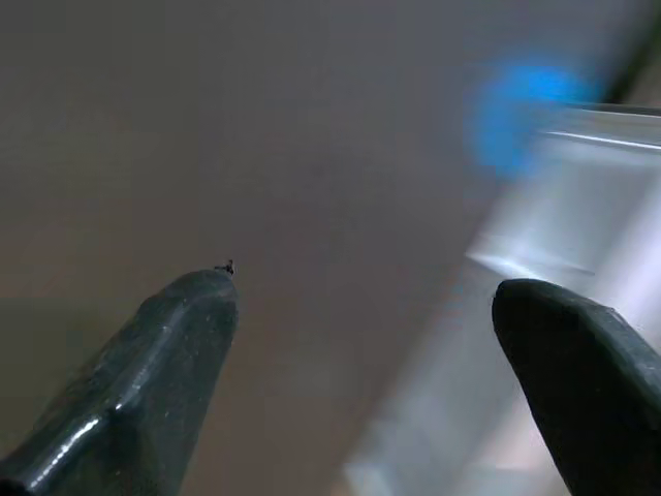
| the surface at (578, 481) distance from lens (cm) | 7.0 |
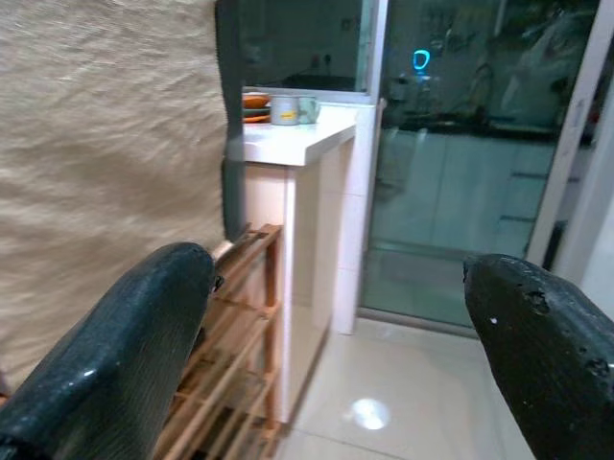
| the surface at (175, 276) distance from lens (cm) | 8.1 |
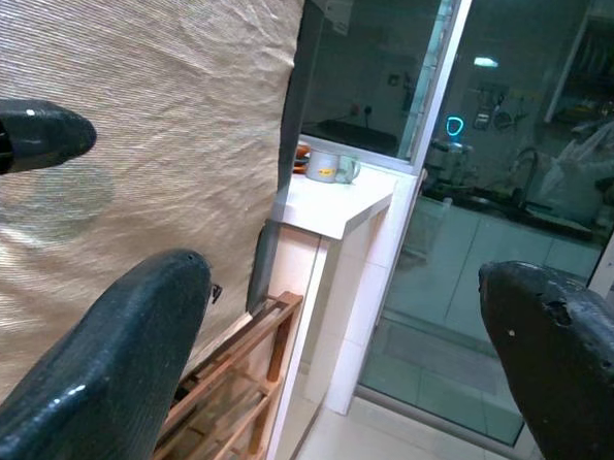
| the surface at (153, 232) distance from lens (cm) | 33.6 |
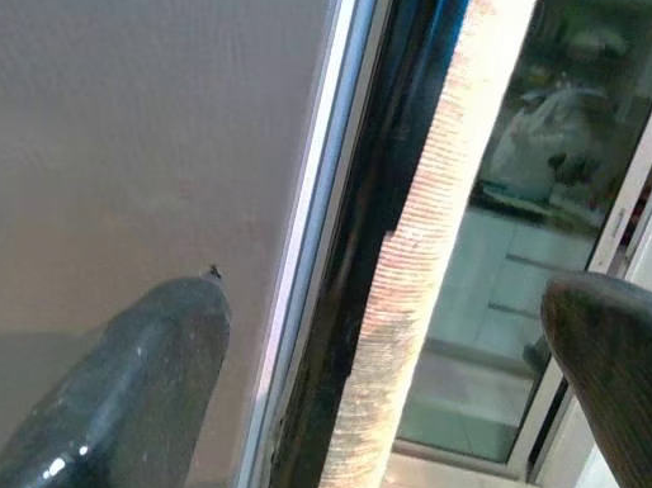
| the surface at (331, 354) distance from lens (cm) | 14.6 |
